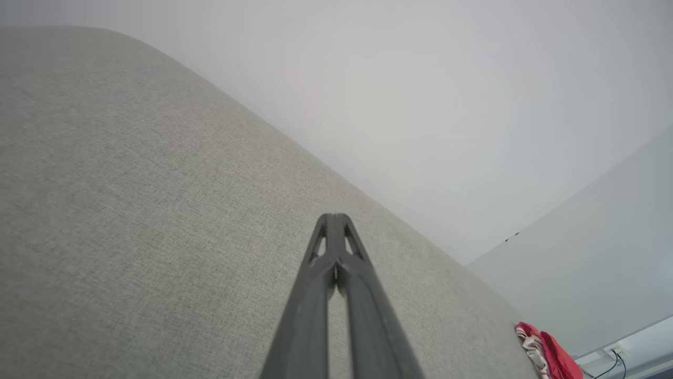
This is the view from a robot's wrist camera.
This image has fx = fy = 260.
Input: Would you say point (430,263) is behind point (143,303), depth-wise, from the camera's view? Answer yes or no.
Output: Yes
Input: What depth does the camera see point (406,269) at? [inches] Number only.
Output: 14.6
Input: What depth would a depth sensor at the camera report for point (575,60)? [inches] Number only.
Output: 20.6
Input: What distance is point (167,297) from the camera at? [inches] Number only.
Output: 6.8
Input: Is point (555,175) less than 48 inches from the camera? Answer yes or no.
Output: Yes
